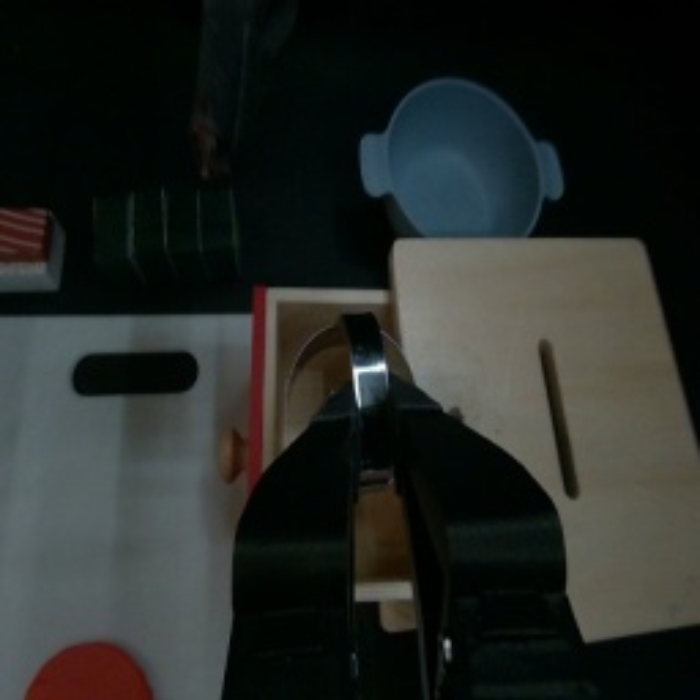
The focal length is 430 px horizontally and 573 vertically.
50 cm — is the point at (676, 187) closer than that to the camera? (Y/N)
Y

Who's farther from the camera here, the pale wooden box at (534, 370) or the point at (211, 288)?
The point at (211, 288), by depth.

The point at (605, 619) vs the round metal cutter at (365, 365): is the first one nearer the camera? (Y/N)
N

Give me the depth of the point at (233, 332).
It's roughly 27.5 cm from the lens.

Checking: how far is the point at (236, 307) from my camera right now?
Roughly 27.9 cm.

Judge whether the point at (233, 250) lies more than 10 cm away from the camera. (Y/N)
Y

